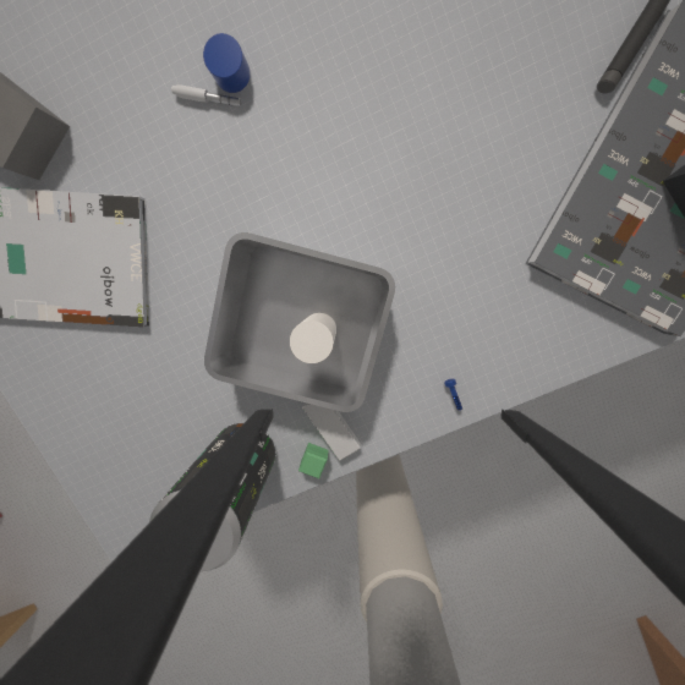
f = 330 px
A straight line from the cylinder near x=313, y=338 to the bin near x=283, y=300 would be 0.085 metres long.
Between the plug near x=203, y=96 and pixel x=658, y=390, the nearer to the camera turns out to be the plug near x=203, y=96.
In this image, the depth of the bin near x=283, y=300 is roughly 0.320 metres.
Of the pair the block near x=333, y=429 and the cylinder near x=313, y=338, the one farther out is the block.
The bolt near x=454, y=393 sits 0.327 metres from the camera.
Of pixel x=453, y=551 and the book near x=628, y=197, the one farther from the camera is pixel x=453, y=551.
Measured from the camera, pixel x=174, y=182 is 0.306 metres away.
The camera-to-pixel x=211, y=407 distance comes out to 0.344 metres.
